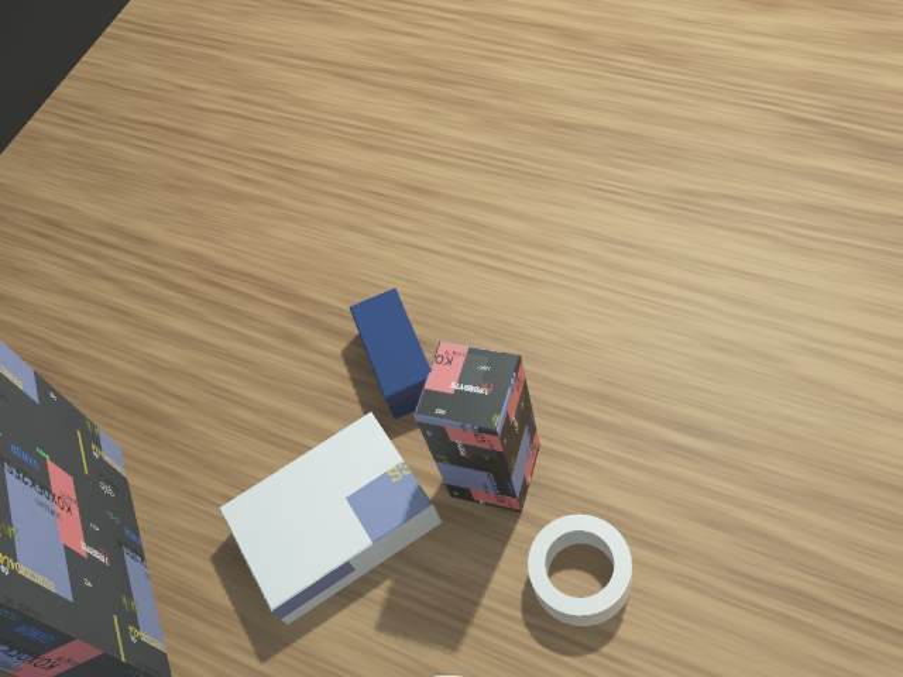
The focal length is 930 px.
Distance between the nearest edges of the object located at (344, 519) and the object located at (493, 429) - 0.011 m
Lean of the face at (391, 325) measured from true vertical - 90°
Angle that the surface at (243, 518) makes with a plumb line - 90°
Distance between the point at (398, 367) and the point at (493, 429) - 0.116 m
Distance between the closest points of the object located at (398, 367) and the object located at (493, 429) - 0.026 m
